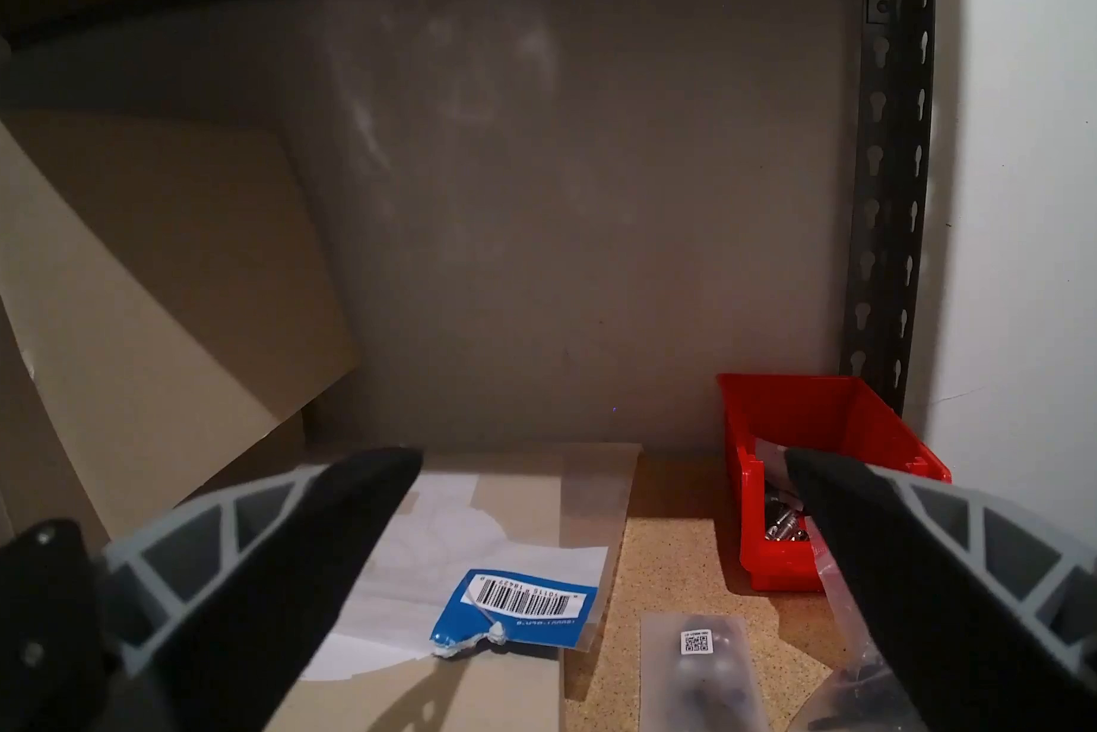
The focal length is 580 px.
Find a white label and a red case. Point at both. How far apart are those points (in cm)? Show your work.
White label: at (494, 593), depth ~ 21.8 cm
Red case: at (827, 413), depth ~ 40.6 cm
Offset across the image ~ 20.6 cm
Depth offset = 40.6 - 21.8 = 18.8 cm
Total distance = sqrt(offset across the image**2 + depth offset**2) = sqrt(20.6**2 + 18.8**2) = 27.9 cm
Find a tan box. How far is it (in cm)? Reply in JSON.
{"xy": [94, 306], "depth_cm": 20.6}
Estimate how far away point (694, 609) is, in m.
0.283
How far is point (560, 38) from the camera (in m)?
0.399
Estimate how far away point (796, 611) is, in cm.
27.8
